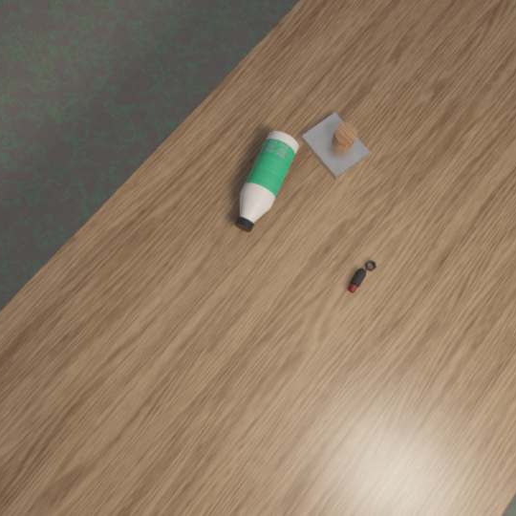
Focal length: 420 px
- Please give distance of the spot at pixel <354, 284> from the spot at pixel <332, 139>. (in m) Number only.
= 0.254
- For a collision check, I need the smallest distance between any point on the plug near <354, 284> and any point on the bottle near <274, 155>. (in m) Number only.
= 0.175
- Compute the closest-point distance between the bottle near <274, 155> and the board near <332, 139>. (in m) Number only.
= 0.025
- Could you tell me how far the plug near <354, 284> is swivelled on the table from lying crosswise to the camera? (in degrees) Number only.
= 57
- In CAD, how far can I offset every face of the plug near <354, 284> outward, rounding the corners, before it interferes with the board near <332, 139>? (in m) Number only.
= 0.161
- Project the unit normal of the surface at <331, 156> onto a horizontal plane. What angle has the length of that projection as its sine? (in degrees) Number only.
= 0
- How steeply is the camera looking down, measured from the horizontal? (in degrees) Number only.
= 78
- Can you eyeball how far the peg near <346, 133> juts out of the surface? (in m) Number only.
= 0.029
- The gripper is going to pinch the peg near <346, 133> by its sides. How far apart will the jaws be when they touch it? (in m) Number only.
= 0.039
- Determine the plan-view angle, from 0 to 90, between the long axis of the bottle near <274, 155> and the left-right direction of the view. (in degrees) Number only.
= 66
